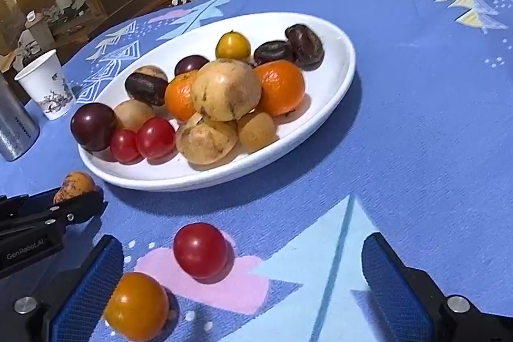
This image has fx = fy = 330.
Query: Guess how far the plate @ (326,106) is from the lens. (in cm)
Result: 19.9 cm
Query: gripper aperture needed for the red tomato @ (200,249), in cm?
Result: 2.9 cm
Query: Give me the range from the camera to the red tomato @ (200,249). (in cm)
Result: 16.8 cm
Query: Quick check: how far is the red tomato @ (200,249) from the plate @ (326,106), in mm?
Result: 115 mm
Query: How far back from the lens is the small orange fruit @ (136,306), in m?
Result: 0.146 m
